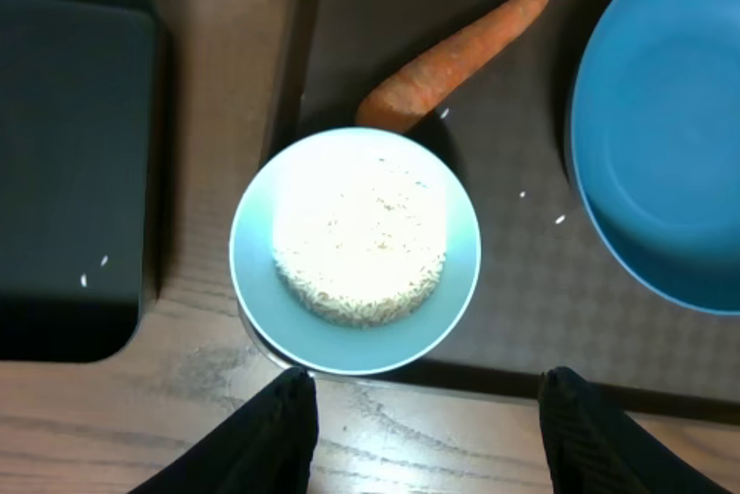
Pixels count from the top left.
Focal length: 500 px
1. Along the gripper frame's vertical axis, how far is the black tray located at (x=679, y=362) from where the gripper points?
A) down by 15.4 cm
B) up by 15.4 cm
A
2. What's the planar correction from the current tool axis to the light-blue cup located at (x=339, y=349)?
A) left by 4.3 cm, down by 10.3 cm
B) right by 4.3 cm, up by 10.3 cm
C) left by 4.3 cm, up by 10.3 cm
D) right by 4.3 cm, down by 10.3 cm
A
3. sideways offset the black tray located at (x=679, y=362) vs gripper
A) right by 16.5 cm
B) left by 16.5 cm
A
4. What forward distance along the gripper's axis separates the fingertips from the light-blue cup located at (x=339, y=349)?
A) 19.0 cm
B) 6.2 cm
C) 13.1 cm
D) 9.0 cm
C
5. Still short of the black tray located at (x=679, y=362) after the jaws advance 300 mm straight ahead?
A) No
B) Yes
A
